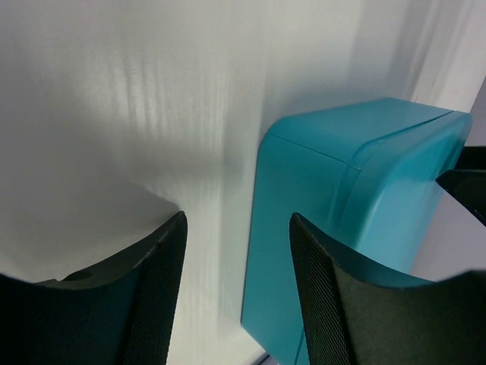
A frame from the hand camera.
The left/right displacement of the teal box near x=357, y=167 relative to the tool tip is 5.5 cm right.
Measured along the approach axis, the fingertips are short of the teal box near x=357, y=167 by 1.1 cm.
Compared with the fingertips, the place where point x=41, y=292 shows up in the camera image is lower.
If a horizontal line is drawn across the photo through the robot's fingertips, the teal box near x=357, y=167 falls above it.
